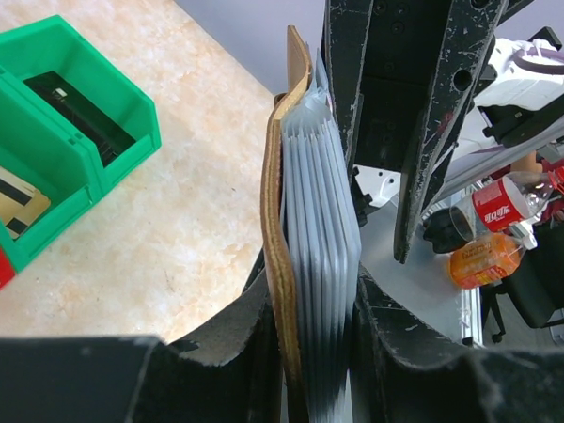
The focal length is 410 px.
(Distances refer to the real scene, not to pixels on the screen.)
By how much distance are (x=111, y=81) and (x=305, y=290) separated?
0.512 m

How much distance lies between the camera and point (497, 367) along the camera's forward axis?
0.031 meters

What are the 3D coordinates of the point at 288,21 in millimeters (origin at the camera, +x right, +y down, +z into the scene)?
(13, -363, 776)

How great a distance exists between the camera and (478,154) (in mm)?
859

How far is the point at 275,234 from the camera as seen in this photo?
3.36 inches

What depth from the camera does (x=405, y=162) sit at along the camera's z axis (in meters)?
0.211

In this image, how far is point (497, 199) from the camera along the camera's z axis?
83.0 cm

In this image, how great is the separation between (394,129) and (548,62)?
32.0 cm

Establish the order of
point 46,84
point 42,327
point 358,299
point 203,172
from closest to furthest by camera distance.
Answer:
point 358,299
point 42,327
point 46,84
point 203,172

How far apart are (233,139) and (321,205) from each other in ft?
2.110

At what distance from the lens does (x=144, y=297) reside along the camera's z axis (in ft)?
1.604

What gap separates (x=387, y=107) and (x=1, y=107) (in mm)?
405

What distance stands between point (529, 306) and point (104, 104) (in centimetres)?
246.3

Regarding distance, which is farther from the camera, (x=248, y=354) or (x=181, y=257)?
(x=181, y=257)

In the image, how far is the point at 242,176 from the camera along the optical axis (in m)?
0.684

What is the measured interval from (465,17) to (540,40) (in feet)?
1.085

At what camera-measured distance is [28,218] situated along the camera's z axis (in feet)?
1.433

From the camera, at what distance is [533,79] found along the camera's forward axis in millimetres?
399

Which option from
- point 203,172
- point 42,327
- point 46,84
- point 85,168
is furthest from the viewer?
point 203,172

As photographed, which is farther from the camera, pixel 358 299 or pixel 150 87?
pixel 150 87

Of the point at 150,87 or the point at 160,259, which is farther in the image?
the point at 150,87

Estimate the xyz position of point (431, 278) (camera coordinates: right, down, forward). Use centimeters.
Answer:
(34.7, 15.6, 91.1)

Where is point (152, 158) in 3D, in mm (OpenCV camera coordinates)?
(-180, -74, 587)
